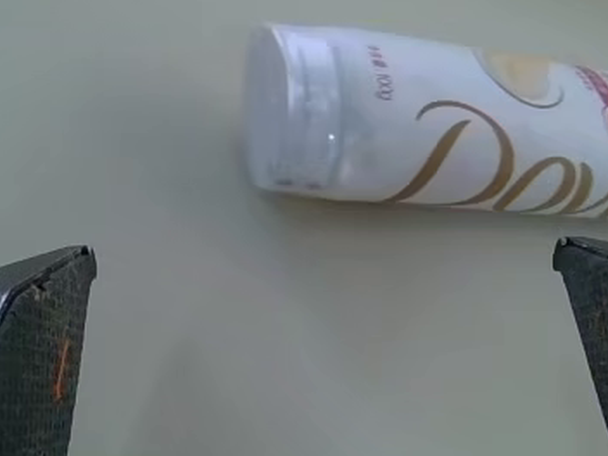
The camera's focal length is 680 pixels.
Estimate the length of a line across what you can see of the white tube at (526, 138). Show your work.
Actual size ≈ 4.0 cm
Opposite edges: (520, 211), (533, 57)
Apparent size = √((533 − 520)² + (211 − 57)²) = 155 px
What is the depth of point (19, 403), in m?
0.07
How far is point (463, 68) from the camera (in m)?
0.16
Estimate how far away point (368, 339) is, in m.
0.14
